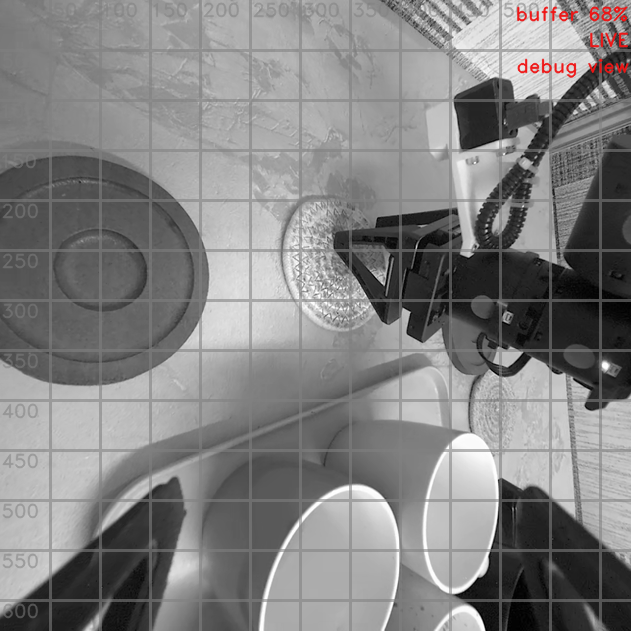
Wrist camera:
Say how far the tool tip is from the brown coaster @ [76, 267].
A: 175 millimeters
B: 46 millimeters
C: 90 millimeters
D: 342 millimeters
A
